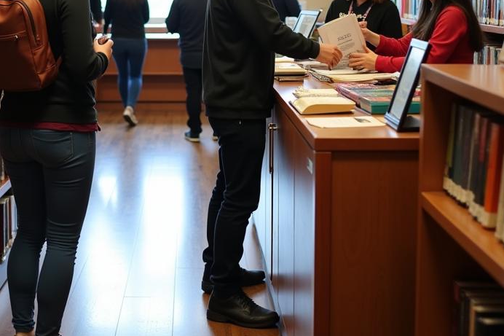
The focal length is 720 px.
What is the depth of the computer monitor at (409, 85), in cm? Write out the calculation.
Opposite edges: (413, 38), (400, 131)
True span ~ 24.8 cm
Apparent span = sqrt((413 - 400)**2 + (131 - 38)**2) = 94 px
Distance from the camera = focal length * true span / apparent span = 720 * 24.8 / 94 = 190.0 cm
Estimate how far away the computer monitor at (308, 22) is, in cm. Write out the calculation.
Opposite edges: (319, 9), (306, 38)
True span ~ 17.6 cm
Apparent span = sqrt((319 - 306)**2 + (38 - 9)**2) = 32 px
Distance from the camera = focal length * true span / apparent span = 720 * 17.6 / 32 = 396.0 cm
